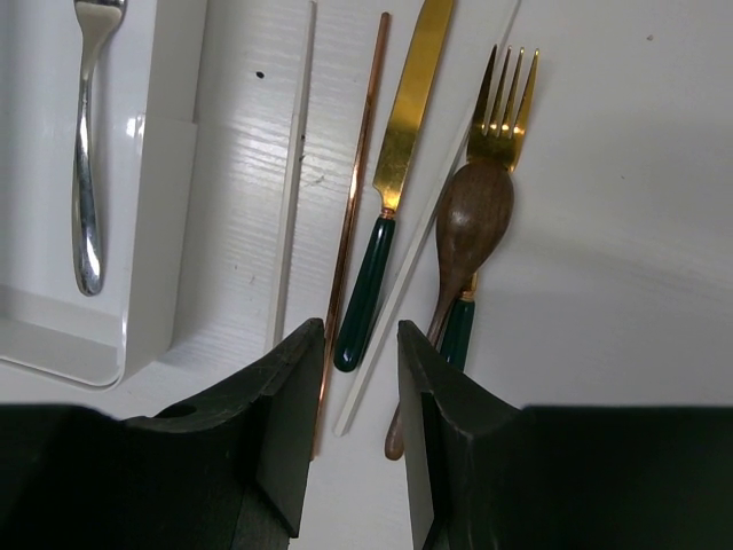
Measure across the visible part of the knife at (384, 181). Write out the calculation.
Actual span ≈ 1.4 cm
Edges: (374, 179), (402, 186)
Span in the image = sqrt((402 - 374)^2 + (186 - 179)^2) = 29 px
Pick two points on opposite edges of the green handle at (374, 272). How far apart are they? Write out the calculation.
Actual span ≈ 8.0 cm
Edges: (343, 370), (392, 219)
Span in the image = sqrt((392 - 343)^2 + (370 - 219)^2) = 159 px
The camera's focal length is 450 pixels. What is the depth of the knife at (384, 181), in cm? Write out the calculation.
Depth = focal length * actual span / span in the image = 450 * 1.4 / 29 = 21.7 cm
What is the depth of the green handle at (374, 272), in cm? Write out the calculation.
Depth = focal length * actual span / span in the image = 450 * 8.0 / 159 = 22.6 cm
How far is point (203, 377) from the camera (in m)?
0.253
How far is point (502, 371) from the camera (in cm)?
22.7
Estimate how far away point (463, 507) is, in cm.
4.8
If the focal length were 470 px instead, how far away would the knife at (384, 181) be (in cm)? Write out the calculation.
Depth = focal length * actual span / span in the image = 470 * 1.4 / 29 = 22.7 cm
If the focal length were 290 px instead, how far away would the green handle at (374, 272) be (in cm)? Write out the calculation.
Depth = focal length * actual span / span in the image = 290 * 8.0 / 159 = 14.6 cm
